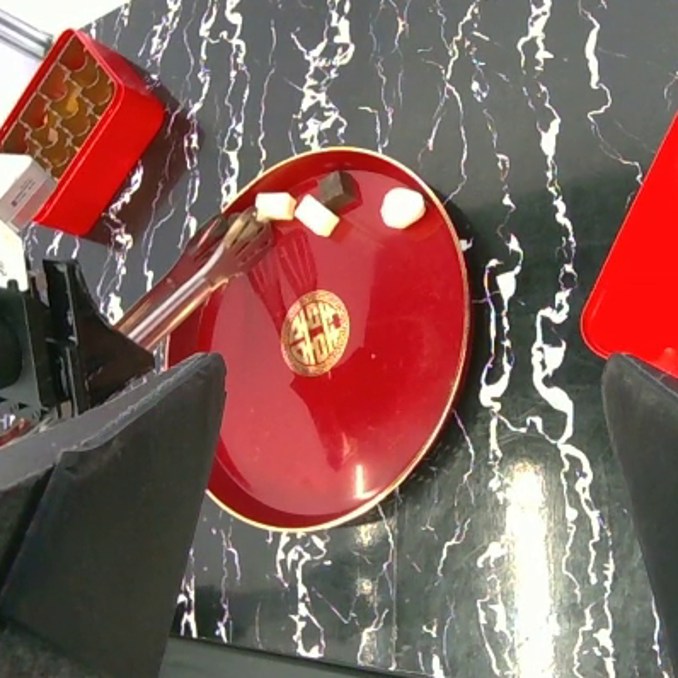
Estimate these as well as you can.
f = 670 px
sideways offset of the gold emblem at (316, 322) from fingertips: Left by 81 mm
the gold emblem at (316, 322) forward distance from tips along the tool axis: 244 mm
